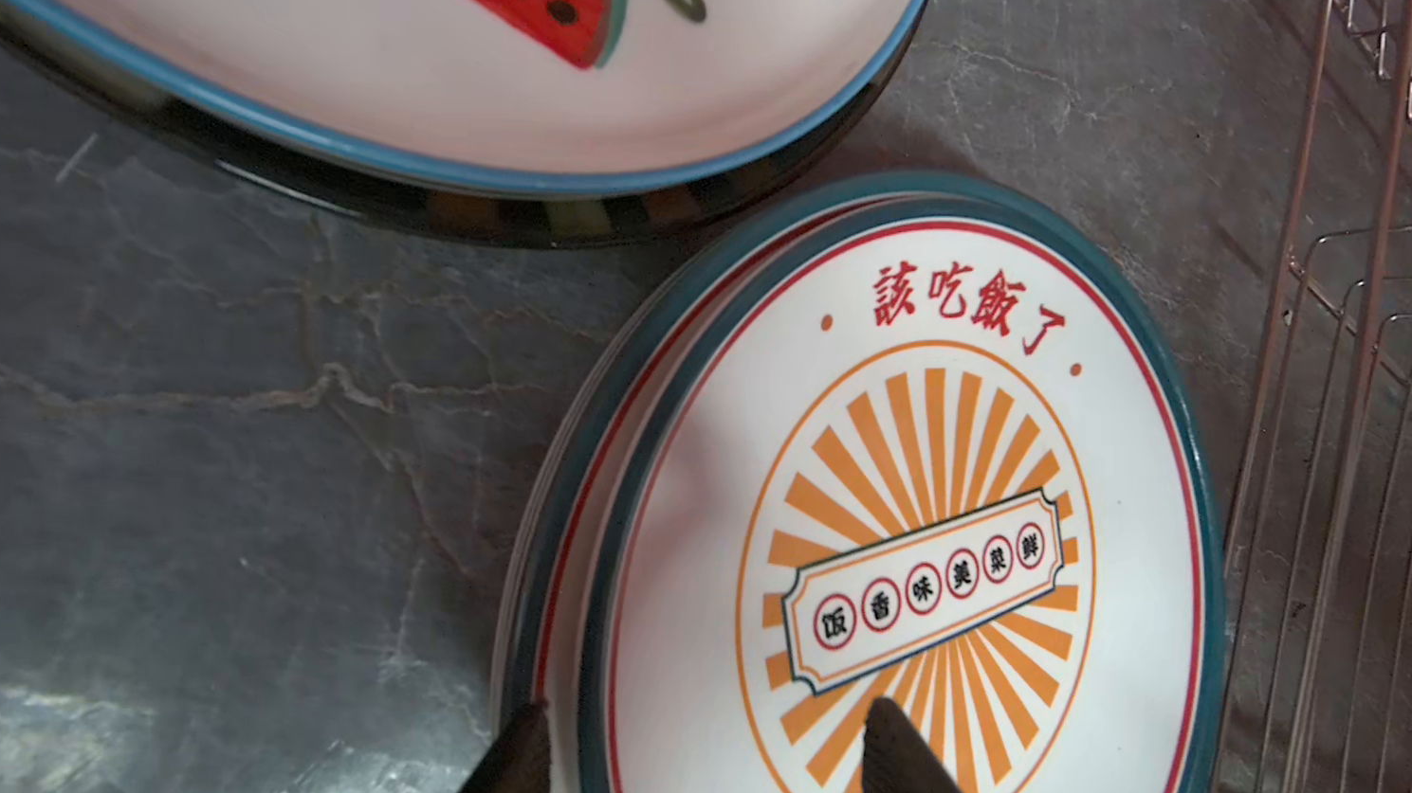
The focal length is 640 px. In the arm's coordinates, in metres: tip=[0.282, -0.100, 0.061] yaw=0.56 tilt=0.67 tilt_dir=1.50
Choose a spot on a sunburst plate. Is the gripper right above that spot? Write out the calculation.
Sunburst plate: pixel (915, 499)
Going straight down, the gripper lands at: (653, 692)
Gap right in the picture ~ 0.069 m
Gap up in the picture ~ 0.027 m
Picture right, in the arm's axes = (cos(yaw), sin(yaw)) = (cos(0.56), sin(0.56)) = (0.847, 0.531)
Picture up, in the arm's axes = (-sin(yaw), cos(yaw)) = (-0.531, 0.847)
Move = gap right * picture right + gap up * picture up = 0.069 * (0.847, 0.531) + 0.027 * (-0.531, 0.847) = (0.044, 0.060) m
Target = tip + move = (0.282, -0.100) + (0.044, 0.060) = (0.326, -0.040) m
Length of the move = sqrt(0.044**2 + 0.060**2) = 0.074 m
Lined up (within 0.02 m)? 0.074 >= 0.02, so no
